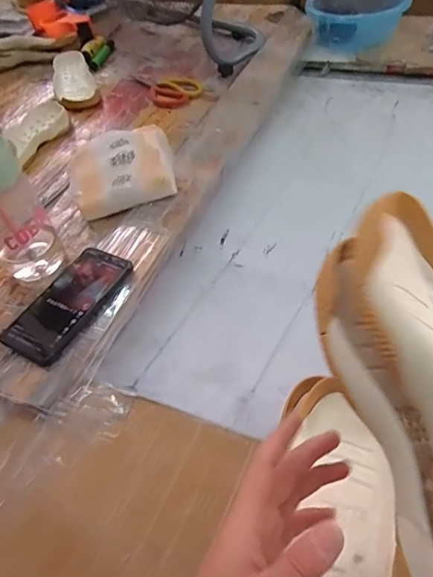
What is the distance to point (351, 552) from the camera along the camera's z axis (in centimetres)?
30.6

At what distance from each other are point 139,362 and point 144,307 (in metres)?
0.090

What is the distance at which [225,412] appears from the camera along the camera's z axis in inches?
19.12

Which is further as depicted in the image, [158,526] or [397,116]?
[397,116]

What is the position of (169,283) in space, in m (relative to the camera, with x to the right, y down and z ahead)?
(-0.067, -0.006, 0.633)

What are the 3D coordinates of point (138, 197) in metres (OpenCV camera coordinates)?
(-0.113, -0.133, 0.653)

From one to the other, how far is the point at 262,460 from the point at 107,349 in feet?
1.045

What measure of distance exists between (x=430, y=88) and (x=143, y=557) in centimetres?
95.0

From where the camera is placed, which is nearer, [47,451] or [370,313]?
[370,313]

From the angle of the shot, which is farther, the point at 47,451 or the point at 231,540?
the point at 47,451

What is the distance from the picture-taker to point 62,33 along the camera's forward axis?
1.083 m

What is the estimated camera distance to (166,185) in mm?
653

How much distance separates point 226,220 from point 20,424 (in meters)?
0.418

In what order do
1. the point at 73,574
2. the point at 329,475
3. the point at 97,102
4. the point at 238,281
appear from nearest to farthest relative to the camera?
the point at 329,475 → the point at 73,574 → the point at 238,281 → the point at 97,102

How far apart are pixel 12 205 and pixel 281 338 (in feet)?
1.527

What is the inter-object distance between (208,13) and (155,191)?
0.427m

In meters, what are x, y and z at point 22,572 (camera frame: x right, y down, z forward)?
(-0.170, 0.251, 0.379)

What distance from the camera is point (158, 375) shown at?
20.92 inches

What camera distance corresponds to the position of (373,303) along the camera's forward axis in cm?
22.2

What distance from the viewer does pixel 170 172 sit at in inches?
25.63

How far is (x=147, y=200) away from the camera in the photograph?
0.658m

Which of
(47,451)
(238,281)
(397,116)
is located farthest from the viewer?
(397,116)

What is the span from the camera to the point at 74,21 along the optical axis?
110.5cm
